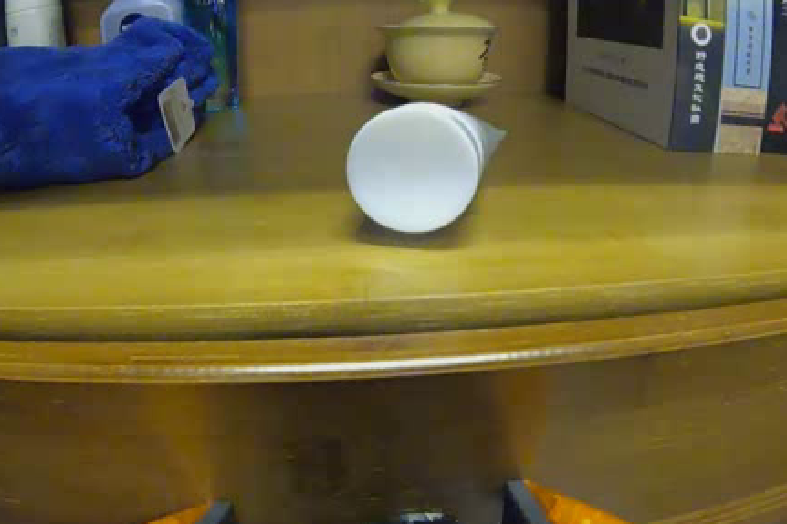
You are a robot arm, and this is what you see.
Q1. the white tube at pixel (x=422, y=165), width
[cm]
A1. 3.7

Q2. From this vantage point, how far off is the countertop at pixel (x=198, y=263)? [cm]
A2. 15.6

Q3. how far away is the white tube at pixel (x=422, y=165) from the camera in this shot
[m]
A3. 0.155

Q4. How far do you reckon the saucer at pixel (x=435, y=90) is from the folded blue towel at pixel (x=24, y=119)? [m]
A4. 0.252

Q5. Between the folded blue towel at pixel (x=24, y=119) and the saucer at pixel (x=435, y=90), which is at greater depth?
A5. saucer

